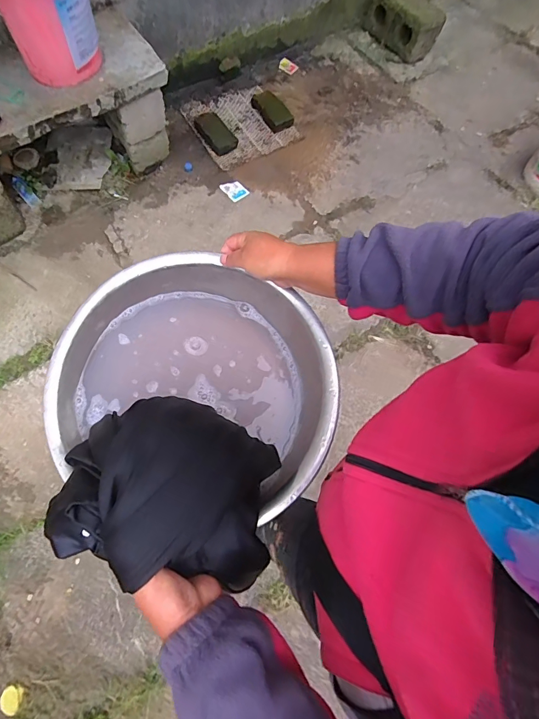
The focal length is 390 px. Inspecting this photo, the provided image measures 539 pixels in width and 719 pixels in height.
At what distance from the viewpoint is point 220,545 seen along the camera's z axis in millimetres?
386

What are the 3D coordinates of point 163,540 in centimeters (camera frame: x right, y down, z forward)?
(-9.8, 15.5, 34.3)

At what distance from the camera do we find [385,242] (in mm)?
439

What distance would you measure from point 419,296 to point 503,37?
2436 mm

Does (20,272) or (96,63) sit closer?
(96,63)

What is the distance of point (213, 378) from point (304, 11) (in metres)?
2.251

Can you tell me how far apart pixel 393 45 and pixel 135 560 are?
2506 millimetres

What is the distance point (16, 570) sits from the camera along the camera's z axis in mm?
1143

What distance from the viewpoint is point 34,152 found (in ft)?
5.434

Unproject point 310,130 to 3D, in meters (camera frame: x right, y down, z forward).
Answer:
(0.169, -1.115, 1.883)

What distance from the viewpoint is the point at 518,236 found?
1.190 feet

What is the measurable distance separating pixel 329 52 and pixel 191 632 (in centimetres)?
257.5

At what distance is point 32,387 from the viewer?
132.8cm

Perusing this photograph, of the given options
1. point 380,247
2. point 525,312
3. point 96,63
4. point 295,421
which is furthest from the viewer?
point 96,63

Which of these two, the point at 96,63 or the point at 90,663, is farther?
the point at 96,63

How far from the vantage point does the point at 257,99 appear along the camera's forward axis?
76.11 inches

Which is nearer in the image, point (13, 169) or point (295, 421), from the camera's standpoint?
point (295, 421)

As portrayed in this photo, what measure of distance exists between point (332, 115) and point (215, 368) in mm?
1860

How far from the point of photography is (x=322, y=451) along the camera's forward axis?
0.489 m

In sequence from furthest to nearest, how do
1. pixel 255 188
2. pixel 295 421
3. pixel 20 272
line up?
1. pixel 255 188
2. pixel 20 272
3. pixel 295 421

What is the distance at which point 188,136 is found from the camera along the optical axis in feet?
5.816

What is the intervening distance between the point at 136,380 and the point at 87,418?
85 millimetres

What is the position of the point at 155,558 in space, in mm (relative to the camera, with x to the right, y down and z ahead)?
(-103, 168, 338)
